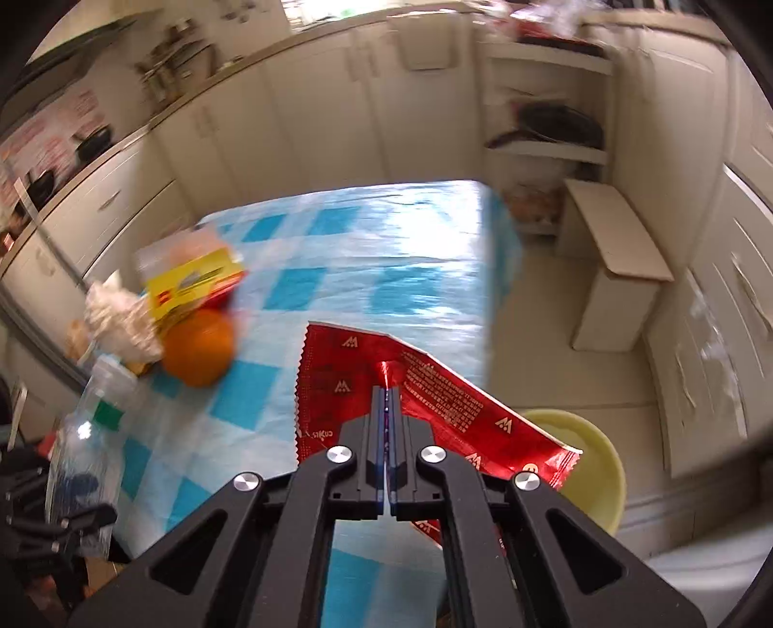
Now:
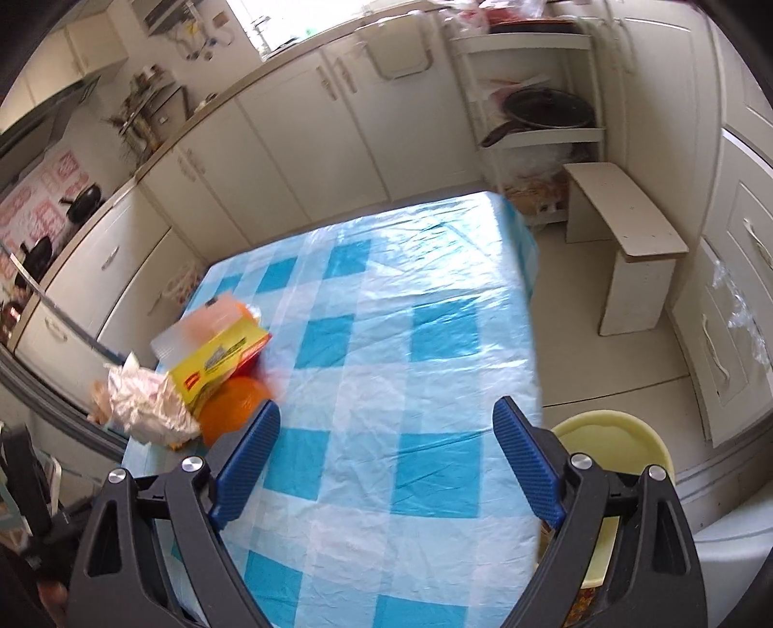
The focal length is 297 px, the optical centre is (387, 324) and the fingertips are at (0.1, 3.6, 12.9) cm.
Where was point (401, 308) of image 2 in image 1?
[371, 267]
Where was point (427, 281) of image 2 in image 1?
[400, 247]
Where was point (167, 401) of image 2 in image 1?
[137, 321]
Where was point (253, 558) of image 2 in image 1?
[185, 484]
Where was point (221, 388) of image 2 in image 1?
[190, 315]
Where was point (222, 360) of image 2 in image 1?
[195, 284]
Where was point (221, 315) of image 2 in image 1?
[203, 242]
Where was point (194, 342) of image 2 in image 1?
[173, 261]
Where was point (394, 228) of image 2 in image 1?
[381, 200]
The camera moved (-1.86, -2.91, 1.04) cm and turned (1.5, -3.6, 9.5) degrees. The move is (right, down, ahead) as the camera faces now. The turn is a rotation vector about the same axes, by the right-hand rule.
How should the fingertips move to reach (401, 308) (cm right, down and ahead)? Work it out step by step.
Same point in image 1: (371, 267)
Lens distortion: small
Without the rotation = (371, 267) rotated by (-1.5, 3.6, -9.5) degrees = (381, 277)
Parallax in y = 277 - 308 = -31 px
Pixels from centre = 277 - 324 = -47 px
Depth = (focal length * move down - pixels from centre * move ahead) / parallax = (297 * (-2.91) - (-47) * 1.04) / (-31) = (-864.27 - (-48.88)) / (-31) = -815.39 / (-31) = 26.3 cm
Right of the camera = (x - centre x) * depth / focal length = (401 - 387) * 26.3 / 297 = 1.2 cm
Down from the camera = (y - centre y) * depth / focal length = (308 - 324) * 26.3 / 297 = -1.4 cm
From the fingertips = (right, down, depth) - fingertips = (1.2, -1.4, 26.3) - (0.1, 3.6, 12.9) = (1.1, -5.0, 13.4) cm
Between the fingers? no
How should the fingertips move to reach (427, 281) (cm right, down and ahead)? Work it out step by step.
Same point in image 1: (400, 247)
Lens distortion: small
Without the rotation = (400, 247) rotated by (-1.5, 3.6, -9.5) degrees = (406, 252)
Parallax in y = 252 - 281 = -29 px
Pixels from centre = 252 - 324 = -72 px
Depth = (focal length * move down - pixels from centre * move ahead) / parallax = (297 * (-2.91) - (-72) * 1.04) / (-29) = (-864.27 - (-74.88)) / (-29) = -789.39 / (-29) = 27.2 cm
Right of the camera = (x - centre x) * depth / focal length = (427 - 387) * 27.2 / 297 = 3.7 cm
Down from the camera = (y - centre y) * depth / focal length = (281 - 324) * 27.2 / 297 = -3.9 cm
From the fingertips = (right, down, depth) - fingertips = (3.7, -3.9, 27.2) - (0.1, 3.6, 12.9) = (3.6, -7.5, 14.3) cm
Between the fingers? no
